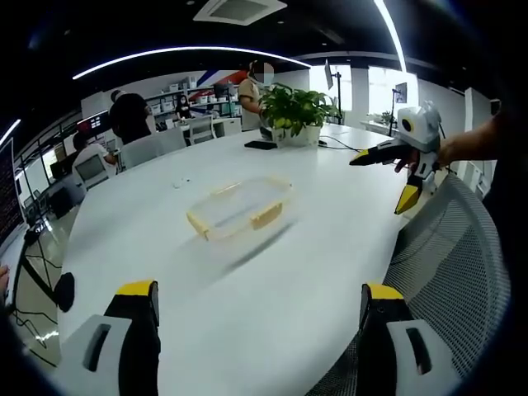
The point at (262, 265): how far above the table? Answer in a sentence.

It's 0.0 cm up.

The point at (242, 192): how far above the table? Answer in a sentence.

It's 5.1 cm up.

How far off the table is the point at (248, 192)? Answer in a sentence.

It's 4.9 cm up.

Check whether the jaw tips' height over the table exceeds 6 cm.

yep

